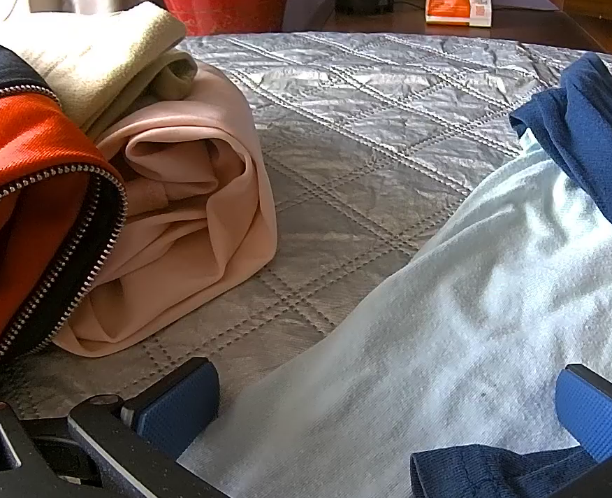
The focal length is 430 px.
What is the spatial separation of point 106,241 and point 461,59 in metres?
0.303

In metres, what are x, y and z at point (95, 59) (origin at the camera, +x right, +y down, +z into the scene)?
(-0.084, -0.071, 0.158)

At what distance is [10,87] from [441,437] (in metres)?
0.171

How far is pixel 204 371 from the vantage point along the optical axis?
0.393 ft

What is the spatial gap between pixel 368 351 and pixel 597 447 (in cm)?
7.0

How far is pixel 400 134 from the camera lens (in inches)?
9.45

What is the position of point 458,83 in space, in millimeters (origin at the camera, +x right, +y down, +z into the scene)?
(101, -113, 293)

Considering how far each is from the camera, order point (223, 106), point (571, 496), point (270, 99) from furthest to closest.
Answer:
point (270, 99) → point (223, 106) → point (571, 496)

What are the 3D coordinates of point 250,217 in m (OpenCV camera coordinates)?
(-0.020, -0.011, 0.166)

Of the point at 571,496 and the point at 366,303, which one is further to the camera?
the point at 366,303

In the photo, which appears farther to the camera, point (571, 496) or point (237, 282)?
point (237, 282)

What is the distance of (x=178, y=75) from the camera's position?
175 millimetres

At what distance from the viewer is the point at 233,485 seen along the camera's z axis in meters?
0.109

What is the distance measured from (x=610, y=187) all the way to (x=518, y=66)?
0.206m

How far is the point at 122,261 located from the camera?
0.154 m

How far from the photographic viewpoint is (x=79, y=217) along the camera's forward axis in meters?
0.139

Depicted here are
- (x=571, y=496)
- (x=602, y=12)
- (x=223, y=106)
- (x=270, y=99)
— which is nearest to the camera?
(x=571, y=496)

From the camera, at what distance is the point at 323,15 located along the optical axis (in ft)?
3.651

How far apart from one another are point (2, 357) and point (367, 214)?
0.153 metres

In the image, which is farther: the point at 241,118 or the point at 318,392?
the point at 241,118

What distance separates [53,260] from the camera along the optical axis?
136 millimetres

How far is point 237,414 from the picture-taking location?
12.5 cm
